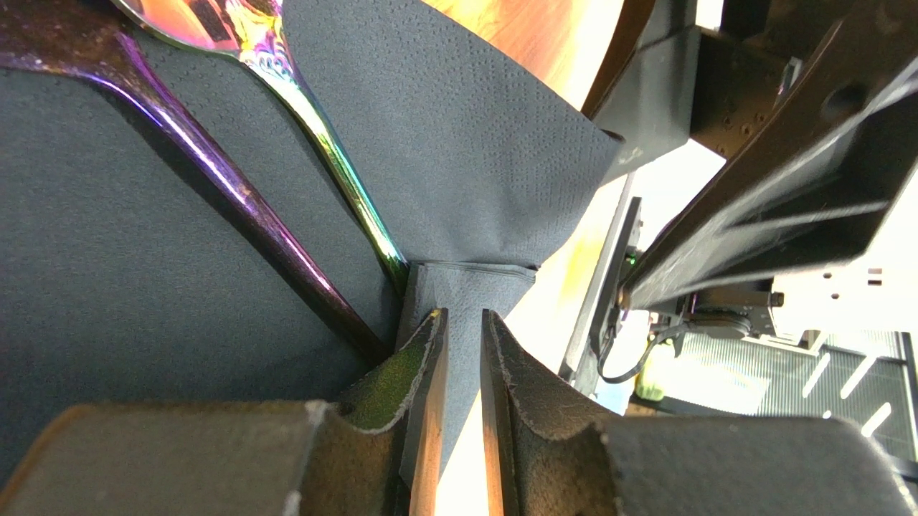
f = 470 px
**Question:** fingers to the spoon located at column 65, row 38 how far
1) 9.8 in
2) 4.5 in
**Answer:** 2

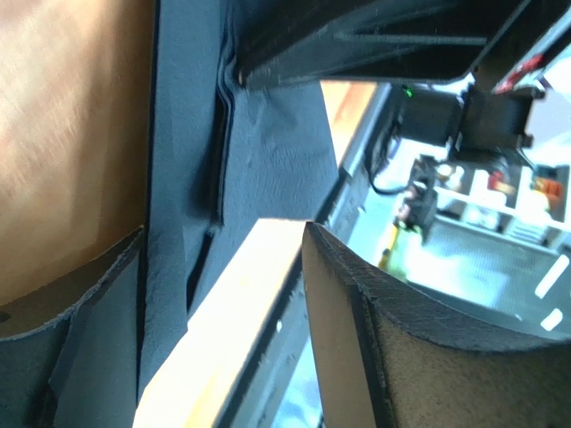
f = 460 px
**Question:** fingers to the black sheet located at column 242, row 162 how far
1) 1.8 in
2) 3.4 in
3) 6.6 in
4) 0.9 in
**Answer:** 1

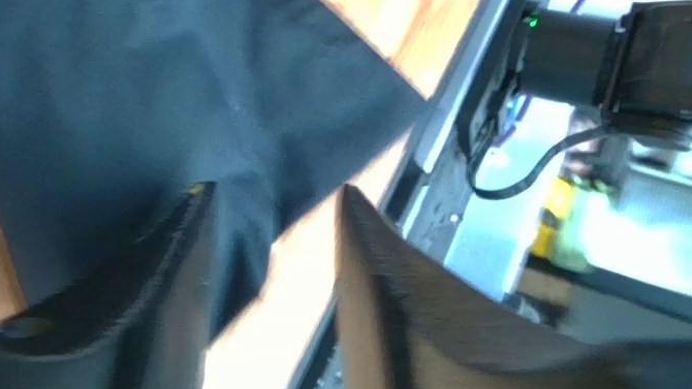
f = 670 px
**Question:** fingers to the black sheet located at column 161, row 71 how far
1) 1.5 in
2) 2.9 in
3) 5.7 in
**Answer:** 1

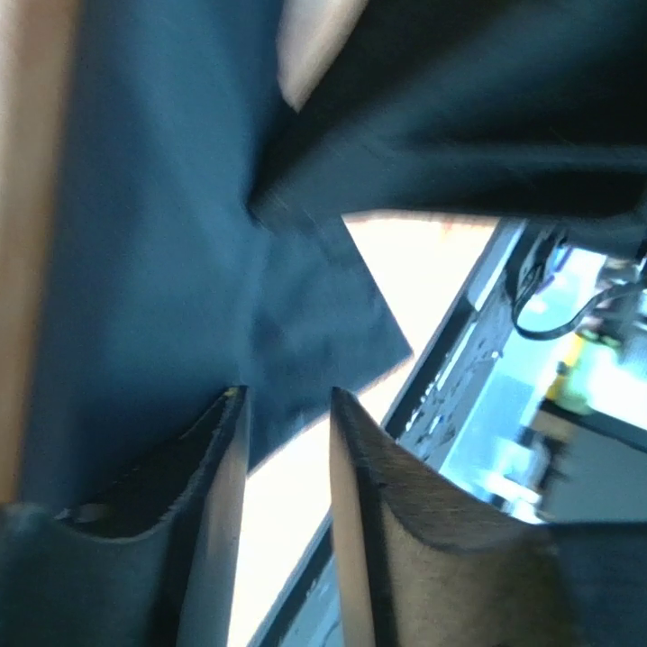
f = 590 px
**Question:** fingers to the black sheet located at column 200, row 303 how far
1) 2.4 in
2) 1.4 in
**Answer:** 2

